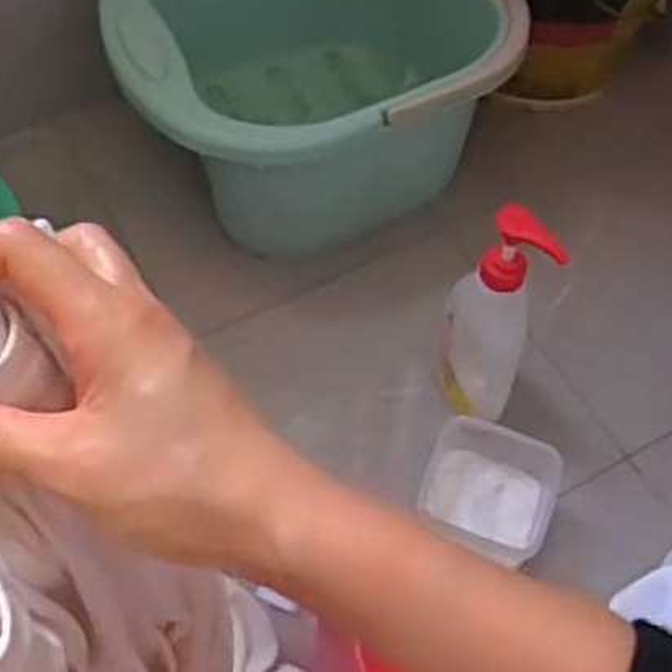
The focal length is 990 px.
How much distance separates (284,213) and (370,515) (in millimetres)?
727

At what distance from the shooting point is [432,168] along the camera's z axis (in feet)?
3.356

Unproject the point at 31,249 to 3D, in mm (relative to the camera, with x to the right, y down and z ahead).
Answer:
(-99, -28, 321)

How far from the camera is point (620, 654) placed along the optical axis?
29.0cm

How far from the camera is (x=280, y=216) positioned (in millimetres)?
998

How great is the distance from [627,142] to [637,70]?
0.095m

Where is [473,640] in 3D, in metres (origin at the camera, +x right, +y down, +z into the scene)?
(0.039, 0.087, 0.286)

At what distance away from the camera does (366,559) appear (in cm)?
29.5

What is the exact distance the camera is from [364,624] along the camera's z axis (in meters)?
0.297

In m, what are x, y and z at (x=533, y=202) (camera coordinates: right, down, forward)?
(0.206, -0.140, 1.038)

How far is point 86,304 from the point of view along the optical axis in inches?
12.58

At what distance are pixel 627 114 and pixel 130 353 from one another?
87.6 cm

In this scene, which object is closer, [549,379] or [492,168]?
[549,379]

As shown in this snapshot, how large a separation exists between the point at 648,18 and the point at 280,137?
45.9 centimetres

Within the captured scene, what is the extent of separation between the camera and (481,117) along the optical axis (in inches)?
44.05

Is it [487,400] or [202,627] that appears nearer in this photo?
[202,627]

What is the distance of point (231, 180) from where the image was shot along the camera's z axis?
992mm

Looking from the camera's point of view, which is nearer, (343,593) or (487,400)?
(343,593)

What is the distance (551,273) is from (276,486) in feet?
2.412

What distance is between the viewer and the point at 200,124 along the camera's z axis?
2.844 ft

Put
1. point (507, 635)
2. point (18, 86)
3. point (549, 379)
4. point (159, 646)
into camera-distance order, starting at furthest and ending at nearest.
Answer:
point (18, 86)
point (549, 379)
point (159, 646)
point (507, 635)

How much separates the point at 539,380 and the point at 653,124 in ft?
1.091

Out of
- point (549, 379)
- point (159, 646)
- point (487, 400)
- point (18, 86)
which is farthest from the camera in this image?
point (18, 86)
